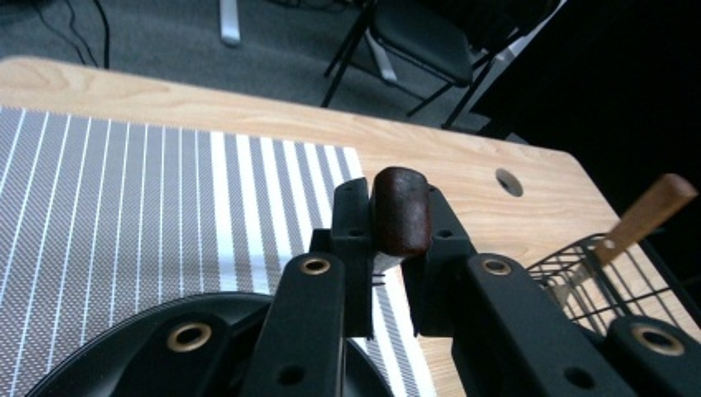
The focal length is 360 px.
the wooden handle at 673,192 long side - 7 cm.
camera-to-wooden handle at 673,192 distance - 19 cm.
